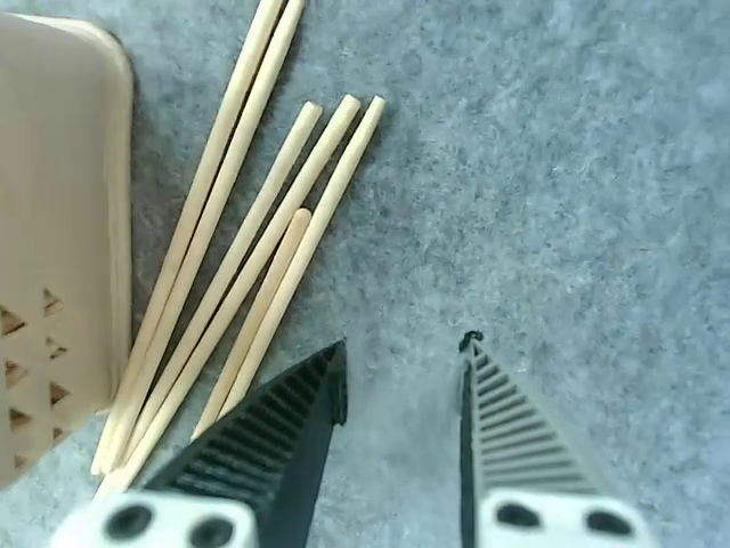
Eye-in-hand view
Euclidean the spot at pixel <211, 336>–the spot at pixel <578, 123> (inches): 5.5
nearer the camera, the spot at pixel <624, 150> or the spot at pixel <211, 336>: spot at pixel <624, 150>
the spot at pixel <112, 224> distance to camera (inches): 7.0
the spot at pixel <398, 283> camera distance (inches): 6.7
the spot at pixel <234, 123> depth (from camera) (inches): 6.6
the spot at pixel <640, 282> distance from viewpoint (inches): 6.0
